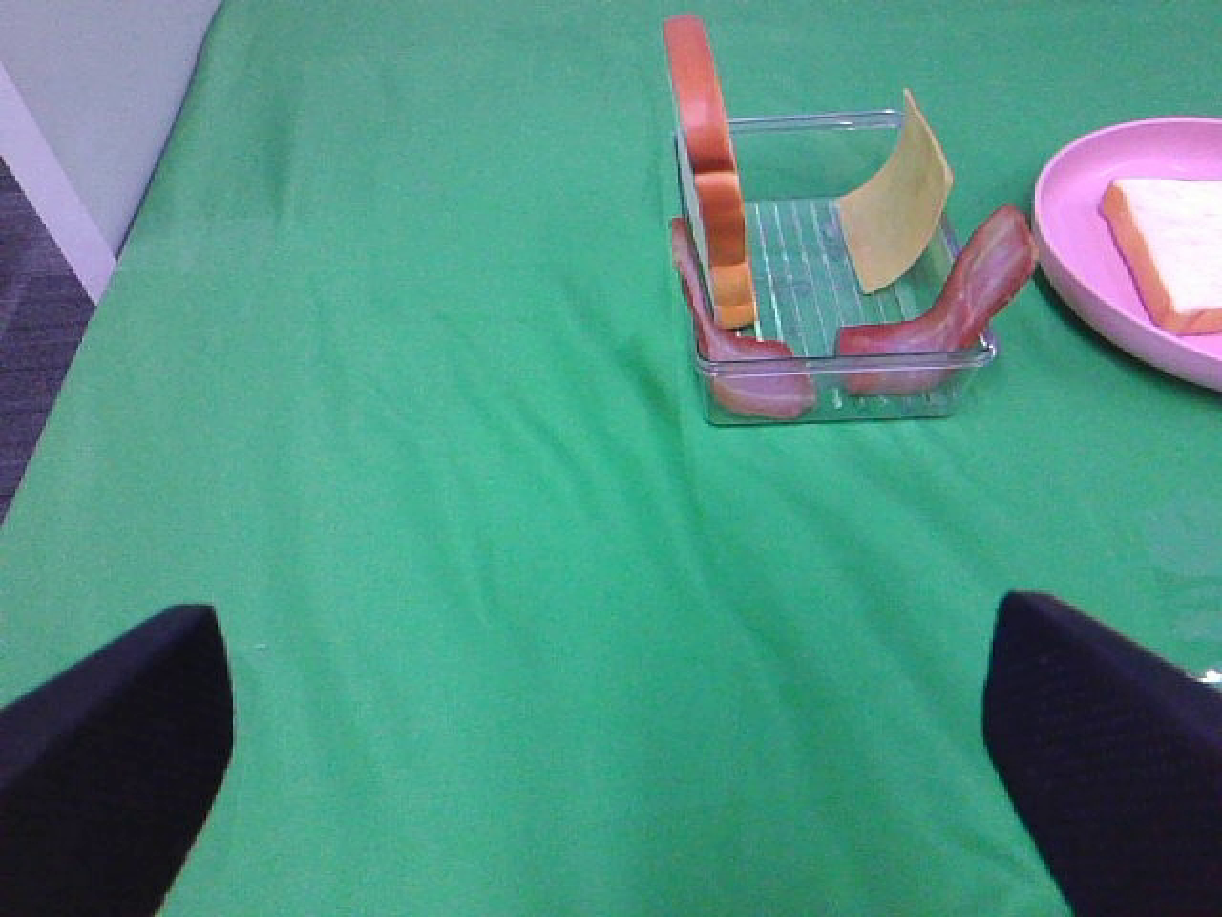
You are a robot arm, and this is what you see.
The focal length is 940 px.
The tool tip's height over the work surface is 24.6 centimeters.
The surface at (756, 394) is 2.1 centimeters above the work surface.
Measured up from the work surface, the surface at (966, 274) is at 5.6 centimeters.
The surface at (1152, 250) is 2.5 centimeters above the work surface.
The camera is 35.9 centimeters above the work surface.
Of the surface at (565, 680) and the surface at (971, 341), the surface at (565, 680) is lower.
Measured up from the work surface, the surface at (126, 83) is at 5.1 centimeters.
